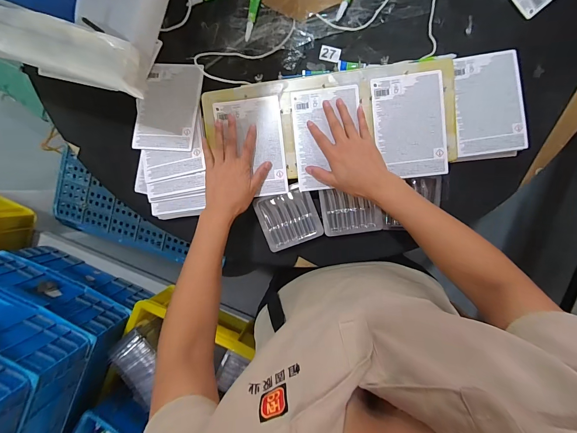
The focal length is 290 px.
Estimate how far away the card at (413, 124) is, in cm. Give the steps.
Edges: (408, 73), (408, 178)
True span: about 17.6 cm
Span in pixels = 178 - 73 = 105 px
Distance = focal length * true span / span in pixels = 290 * 17.6 / 105 = 48.6 cm
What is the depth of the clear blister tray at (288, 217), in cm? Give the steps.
Edges: (290, 184), (312, 239)
True span: about 10.7 cm
Span in pixels = sqrt((312 - 290)^2 + (239 - 184)^2) = 59 px
Distance = focal length * true span / span in pixels = 290 * 10.7 / 59 = 52.6 cm
